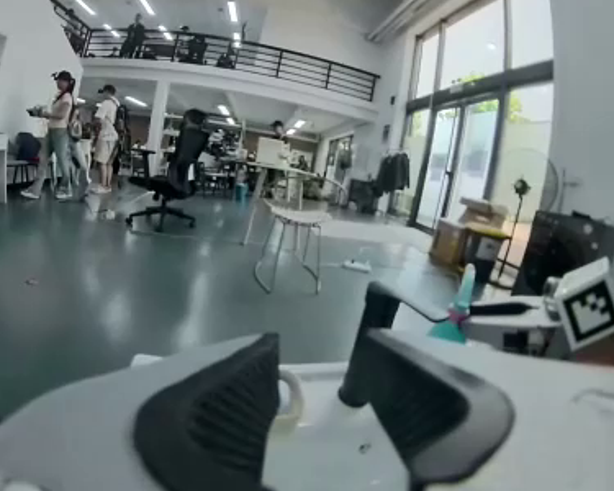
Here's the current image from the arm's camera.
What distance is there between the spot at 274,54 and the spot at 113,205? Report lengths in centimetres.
Roughly 475.6 cm.
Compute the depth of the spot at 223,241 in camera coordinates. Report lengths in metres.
Estimated at 2.257 m.
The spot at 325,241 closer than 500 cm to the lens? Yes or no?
yes
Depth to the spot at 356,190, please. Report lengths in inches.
Somewhere near 225.5 in.
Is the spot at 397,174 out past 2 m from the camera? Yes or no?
yes
